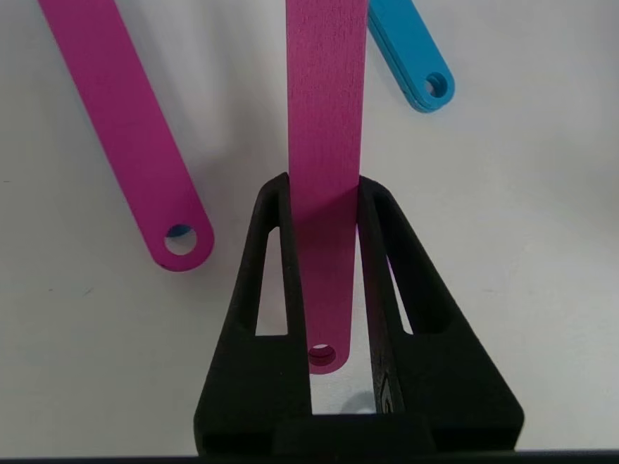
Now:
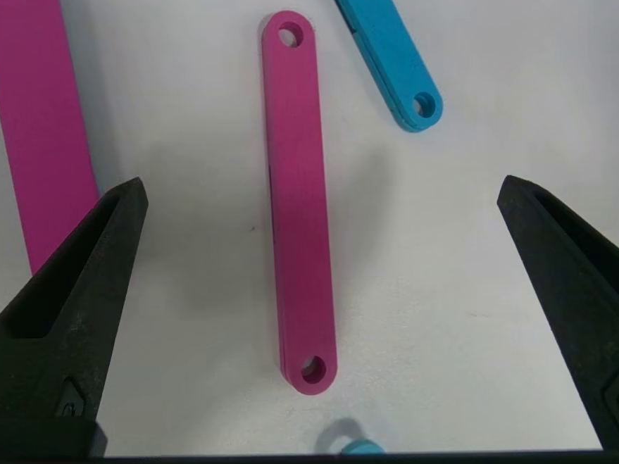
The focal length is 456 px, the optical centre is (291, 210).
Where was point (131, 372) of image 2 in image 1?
[164, 347]
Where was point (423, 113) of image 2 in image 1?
[435, 93]
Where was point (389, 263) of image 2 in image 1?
hidden
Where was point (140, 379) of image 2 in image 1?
[173, 354]
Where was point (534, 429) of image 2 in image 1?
[546, 396]
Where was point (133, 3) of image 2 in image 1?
out of view
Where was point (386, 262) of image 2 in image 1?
hidden
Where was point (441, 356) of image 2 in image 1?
hidden
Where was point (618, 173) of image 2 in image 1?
out of view
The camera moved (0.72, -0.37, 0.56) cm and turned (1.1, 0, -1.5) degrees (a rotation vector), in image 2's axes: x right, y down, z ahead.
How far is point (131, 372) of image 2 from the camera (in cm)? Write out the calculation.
In image 1: (164, 347)
Lens distortion: small
Corrected for the turn = (164, 347) rotated by (-1.1, 0, 1.5) degrees = (160, 353)
Disparity in x = 160 − 131 = 29 px
Pixels from centre = 160 − 291 = -131 px
Depth = (focal length × move right − pixels from centre × move ahead) ÷ disparity = (456 × 0.72 − (-131) × 0.56) ÷ 29 = (328.32 − (-73.36)) ÷ 29 = 401.68 ÷ 29 = 13.9 cm
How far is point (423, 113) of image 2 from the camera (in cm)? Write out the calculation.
In image 1: (435, 93)
Lens distortion: small
Corrected for the turn = (435, 93) rotated by (-1.1, 0, 1.5) degrees = (437, 106)
Disparity in x = 437 − 423 = 14 px
Pixels from centre = 437 − 291 = 146 px
Depth = (focal length × move right − pixels from centre × move ahead) ÷ disparity = (456 × 0.72 − 146 × 0.56) ÷ 14 = (328.32 − 81.76) ÷ 14 = 246.56 ÷ 14 = 17.6 cm
